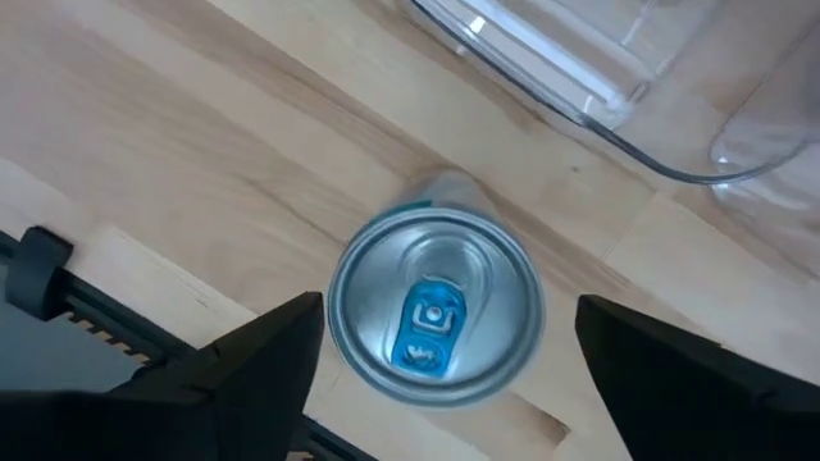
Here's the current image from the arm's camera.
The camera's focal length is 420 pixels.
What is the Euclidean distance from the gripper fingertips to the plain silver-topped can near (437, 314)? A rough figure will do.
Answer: 10mm.
